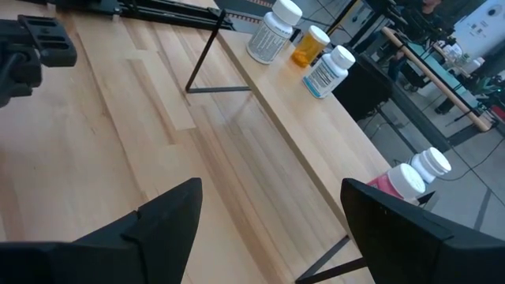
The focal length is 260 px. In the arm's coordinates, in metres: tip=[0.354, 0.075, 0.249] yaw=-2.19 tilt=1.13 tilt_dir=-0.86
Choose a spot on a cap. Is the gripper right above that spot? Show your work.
Cap: at (342, 57)
Spot straight below the gripper: below the image
Offset right in the image: about 0.176 m
Offset up in the image: about 0.312 m
Image right, in the arm's axes = (cos(yaw), sin(yaw)) = (cos(-2.19), sin(-2.19)) = (-0.580, -0.814)
Image up, in the arm's axes = (-sin(yaw), cos(yaw)) = (0.814, -0.580)
Move = offset right * image right + offset up * image up = 0.176 * (-0.580, -0.814) + 0.312 * (0.814, -0.580) = (0.152, -0.324) m
Target = tip + move = (0.354, 0.075) + (0.152, -0.324) = (0.506, -0.249) m
Distance to move = sqrt(0.152^2 + (-0.324)^2) = 0.358 m
Lined up (within 0.02 m)? 0.358 >= 0.02, so no
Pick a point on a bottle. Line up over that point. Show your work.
Bottle: at (274, 31)
Spot straight below the gripper: below the image
Offset right in the image: about 0.061 m
Offset up in the image: about 0.328 m
Image right, in the arm's axes = (cos(yaw), sin(yaw)) = (cos(-2.19), sin(-2.19)) = (-0.580, -0.814)
Image up, in the arm's axes = (-sin(yaw), cos(yaw)) = (0.814, -0.580)
Move = offset right * image right + offset up * image up = 0.061 * (-0.580, -0.814) + 0.328 * (0.814, -0.580) = (0.232, -0.240) m
Target = tip + move = (0.354, 0.075) + (0.232, -0.240) = (0.586, -0.165) m
Distance to move = sqrt(0.232^2 + (-0.240)^2) = 0.334 m
Lined up before the move (within 0.02 m)? 0.334 >= 0.02, so no
